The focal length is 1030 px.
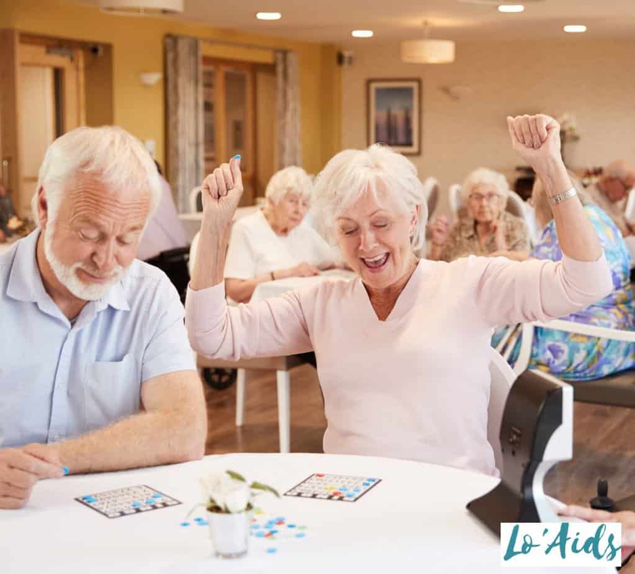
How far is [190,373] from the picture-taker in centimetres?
212

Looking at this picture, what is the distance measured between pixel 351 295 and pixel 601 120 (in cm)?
1221

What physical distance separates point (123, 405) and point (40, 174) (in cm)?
49

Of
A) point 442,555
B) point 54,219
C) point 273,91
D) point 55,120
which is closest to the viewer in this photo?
point 442,555

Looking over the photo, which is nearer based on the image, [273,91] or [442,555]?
[442,555]

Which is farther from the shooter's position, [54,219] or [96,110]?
[96,110]

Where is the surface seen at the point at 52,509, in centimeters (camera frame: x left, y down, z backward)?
(43, 36, -168)

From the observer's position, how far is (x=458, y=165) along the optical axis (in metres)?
14.5

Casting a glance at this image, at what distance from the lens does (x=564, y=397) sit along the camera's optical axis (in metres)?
1.46

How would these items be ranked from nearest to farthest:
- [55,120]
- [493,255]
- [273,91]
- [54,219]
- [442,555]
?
[442,555] → [54,219] → [493,255] → [55,120] → [273,91]

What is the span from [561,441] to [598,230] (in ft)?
7.94

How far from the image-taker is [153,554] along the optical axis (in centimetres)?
148

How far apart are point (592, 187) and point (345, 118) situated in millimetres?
8309

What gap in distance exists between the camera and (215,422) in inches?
200

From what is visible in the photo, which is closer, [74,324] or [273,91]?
[74,324]

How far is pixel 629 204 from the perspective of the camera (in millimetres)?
6988

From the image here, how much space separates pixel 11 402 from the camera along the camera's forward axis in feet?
6.64

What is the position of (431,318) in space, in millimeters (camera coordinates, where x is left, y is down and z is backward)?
(-246, 67, -2225)

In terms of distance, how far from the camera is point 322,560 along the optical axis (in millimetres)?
1453

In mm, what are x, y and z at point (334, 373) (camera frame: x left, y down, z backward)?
(-38, 190, -2285)

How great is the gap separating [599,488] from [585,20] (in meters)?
8.67

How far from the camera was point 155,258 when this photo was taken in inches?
213

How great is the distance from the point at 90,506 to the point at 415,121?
43.9 feet
